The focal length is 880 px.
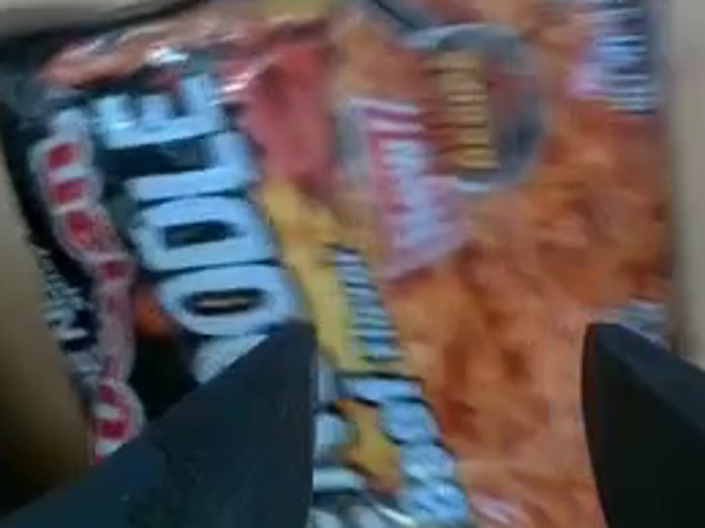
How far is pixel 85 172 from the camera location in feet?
0.473

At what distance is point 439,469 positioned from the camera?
0.147 m

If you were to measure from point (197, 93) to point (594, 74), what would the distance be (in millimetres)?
61

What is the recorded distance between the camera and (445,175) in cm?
13.4

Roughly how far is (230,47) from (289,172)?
2.1 centimetres

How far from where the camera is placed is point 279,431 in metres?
0.081

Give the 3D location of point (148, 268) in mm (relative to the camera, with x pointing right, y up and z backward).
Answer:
(-34, 0, -146)

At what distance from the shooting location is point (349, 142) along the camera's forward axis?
0.439 feet

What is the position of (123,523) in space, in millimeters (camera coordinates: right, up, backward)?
(-15, -17, -61)

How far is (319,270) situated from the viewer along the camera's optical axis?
14.1cm

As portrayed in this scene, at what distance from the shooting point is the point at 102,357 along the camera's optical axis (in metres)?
0.155

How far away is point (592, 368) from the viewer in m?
0.103

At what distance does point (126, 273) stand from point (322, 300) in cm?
3.4

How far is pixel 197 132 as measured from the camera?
0.138 meters

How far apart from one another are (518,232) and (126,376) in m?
0.072

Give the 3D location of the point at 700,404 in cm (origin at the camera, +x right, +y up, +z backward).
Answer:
(3.2, -1.3, -8.2)

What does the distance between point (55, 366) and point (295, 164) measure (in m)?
0.079
